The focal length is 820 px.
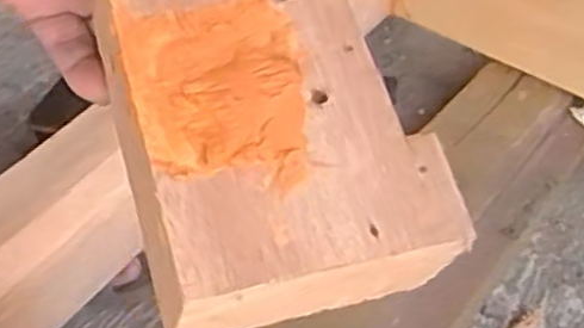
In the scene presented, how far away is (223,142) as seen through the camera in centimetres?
28.2

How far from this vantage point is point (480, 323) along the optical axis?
2.106 ft

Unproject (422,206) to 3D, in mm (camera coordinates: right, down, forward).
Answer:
(47, 15, 293)

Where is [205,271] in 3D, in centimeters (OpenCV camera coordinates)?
(-2.7, 3.4, 26.3)

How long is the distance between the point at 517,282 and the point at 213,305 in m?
0.46

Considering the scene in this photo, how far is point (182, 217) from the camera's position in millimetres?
269

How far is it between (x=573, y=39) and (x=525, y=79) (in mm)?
56

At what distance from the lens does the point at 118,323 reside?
64.5cm

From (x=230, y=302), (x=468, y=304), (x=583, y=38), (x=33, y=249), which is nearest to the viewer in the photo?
(x=230, y=302)

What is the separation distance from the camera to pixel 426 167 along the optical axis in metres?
0.30

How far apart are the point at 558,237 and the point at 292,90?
47.5 centimetres

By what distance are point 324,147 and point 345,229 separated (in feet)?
0.10

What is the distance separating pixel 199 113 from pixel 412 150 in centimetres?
7.8

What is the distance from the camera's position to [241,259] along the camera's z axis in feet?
0.88

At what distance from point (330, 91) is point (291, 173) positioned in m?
0.04

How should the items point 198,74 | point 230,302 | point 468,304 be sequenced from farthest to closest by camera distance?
1. point 468,304
2. point 198,74
3. point 230,302

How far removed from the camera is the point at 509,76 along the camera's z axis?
75.0 cm

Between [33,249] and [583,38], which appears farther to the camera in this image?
[583,38]

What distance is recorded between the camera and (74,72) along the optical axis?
358mm

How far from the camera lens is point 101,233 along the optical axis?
553 millimetres

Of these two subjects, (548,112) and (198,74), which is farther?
(548,112)

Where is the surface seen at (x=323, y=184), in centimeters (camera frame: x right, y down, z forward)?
(1.1, 0.7, 28.7)

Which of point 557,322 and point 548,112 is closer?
point 557,322
